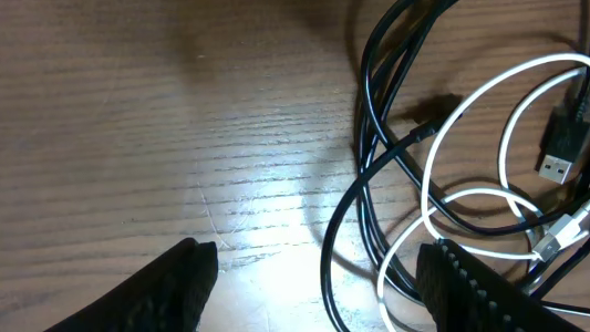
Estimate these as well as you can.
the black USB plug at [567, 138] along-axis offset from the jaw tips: 4 in
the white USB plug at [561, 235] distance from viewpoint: 8 in
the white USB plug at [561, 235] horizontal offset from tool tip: 5 in right
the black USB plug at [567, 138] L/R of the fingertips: right
